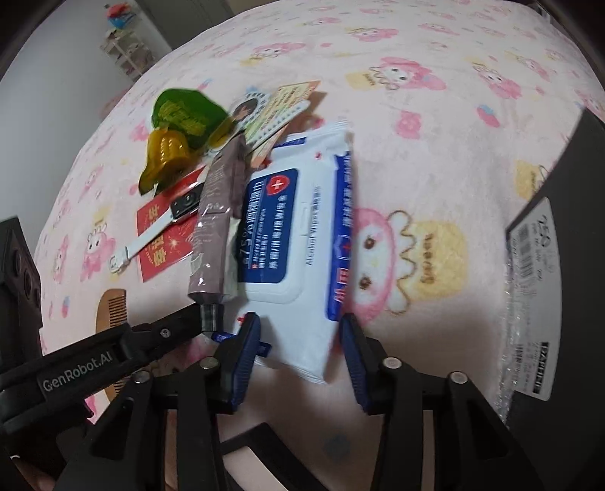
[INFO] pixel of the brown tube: (219,223)
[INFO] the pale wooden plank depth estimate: No pale wooden plank visible.
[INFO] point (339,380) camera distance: 4.1 inches.
